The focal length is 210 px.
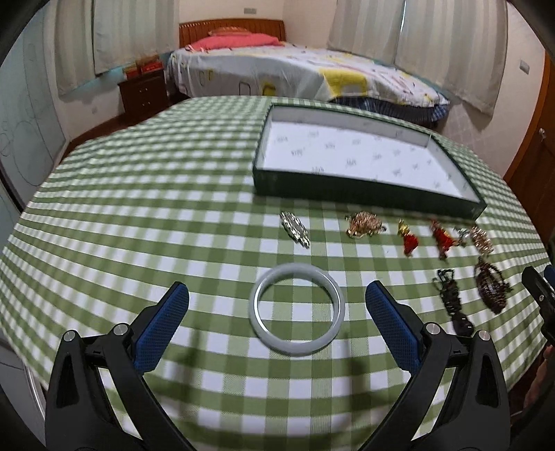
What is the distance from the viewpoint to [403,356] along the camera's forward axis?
6.5 cm

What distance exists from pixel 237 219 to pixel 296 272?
3.04 inches

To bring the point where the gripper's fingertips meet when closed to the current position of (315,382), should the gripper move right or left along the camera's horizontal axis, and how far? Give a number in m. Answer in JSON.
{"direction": "right", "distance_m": 0.025}

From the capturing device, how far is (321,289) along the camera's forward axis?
0.528 ft

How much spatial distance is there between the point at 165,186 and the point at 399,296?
0.910ft

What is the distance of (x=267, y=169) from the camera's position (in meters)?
0.198

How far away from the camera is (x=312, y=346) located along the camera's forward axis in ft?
0.411

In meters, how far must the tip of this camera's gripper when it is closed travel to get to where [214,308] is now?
0.057

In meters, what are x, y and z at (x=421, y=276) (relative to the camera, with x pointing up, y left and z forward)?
(-0.051, -0.139, 0.169)

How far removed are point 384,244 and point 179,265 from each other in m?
0.191

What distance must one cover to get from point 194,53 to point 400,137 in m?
1.797

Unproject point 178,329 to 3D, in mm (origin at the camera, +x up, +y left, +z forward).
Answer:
(-78, 73, 131)

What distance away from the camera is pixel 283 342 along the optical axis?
0.127 m

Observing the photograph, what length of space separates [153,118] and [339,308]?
1.788ft

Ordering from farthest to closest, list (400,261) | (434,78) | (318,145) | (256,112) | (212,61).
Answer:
(434,78) > (212,61) > (256,112) > (318,145) > (400,261)

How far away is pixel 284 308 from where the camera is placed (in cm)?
15.0

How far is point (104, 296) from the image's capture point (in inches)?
5.39

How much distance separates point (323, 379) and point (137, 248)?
0.194 meters

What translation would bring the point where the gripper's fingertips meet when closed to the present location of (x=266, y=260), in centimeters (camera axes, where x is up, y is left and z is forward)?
(0.5, 0.9, 4.6)

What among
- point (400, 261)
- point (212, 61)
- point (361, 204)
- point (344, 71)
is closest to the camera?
point (400, 261)

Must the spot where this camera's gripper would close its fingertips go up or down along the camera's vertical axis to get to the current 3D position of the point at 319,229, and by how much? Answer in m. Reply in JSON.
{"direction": "up", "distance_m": 0.029}

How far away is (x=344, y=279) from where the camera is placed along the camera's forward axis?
6.59 inches

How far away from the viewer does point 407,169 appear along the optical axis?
286 millimetres

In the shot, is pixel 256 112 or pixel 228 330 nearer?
pixel 228 330

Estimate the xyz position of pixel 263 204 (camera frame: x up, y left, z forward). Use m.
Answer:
(0.019, 0.015, 0.218)

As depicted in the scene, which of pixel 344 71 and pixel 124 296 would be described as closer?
pixel 124 296

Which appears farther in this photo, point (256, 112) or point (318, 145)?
point (256, 112)
